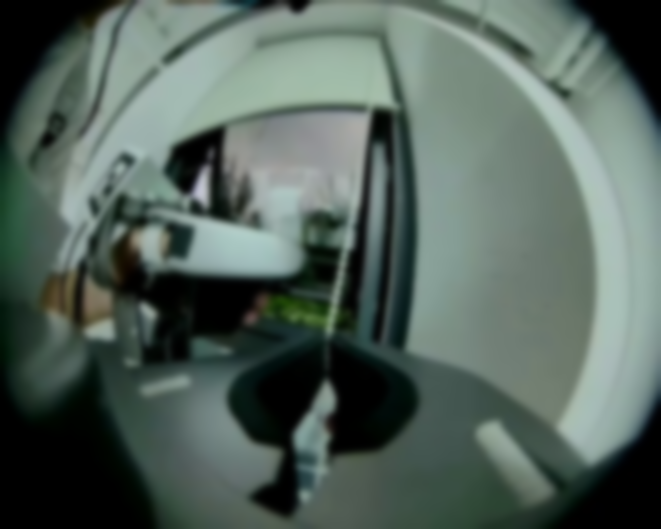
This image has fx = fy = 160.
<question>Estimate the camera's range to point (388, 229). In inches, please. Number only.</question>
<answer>12.0</answer>
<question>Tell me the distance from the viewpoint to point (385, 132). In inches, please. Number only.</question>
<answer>12.4</answer>
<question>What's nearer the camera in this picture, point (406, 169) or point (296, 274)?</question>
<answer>point (296, 274)</answer>
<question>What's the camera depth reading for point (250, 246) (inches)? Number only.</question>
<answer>3.1</answer>
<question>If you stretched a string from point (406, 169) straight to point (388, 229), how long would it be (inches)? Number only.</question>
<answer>4.9</answer>
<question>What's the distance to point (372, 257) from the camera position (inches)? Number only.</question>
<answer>11.2</answer>
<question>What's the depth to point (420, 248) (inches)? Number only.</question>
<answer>9.0</answer>
